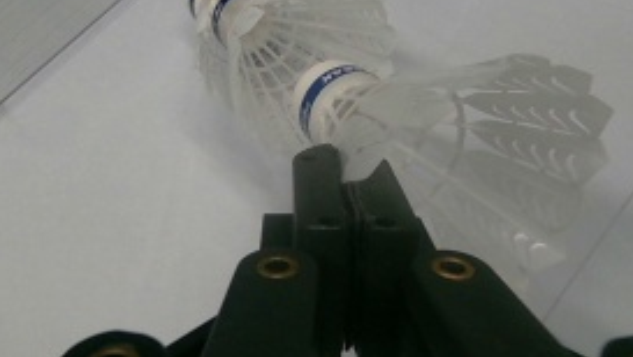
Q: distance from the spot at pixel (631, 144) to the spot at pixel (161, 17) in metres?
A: 0.212 m.
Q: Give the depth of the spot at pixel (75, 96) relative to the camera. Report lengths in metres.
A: 0.237 m.
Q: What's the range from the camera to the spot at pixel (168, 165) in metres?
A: 0.202 m.
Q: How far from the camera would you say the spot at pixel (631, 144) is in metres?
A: 0.164 m.
